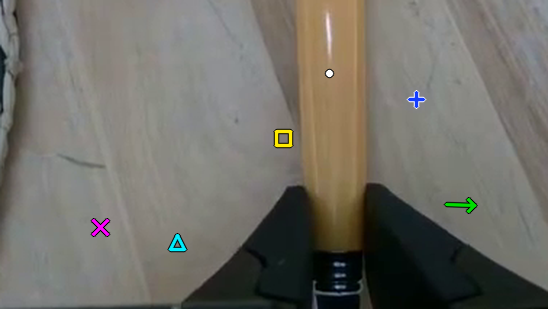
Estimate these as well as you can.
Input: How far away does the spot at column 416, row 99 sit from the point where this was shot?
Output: 110 mm
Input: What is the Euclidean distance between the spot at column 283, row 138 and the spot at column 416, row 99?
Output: 33 mm
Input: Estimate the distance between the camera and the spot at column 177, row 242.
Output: 115 mm
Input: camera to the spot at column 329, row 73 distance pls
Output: 100 mm
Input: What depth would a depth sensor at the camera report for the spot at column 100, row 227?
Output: 117 mm
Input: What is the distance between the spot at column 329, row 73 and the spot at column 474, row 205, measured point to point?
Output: 45 mm
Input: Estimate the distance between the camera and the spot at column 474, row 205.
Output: 107 mm
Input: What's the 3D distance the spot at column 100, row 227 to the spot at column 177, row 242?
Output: 20 mm
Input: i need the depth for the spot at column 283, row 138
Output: 113 mm
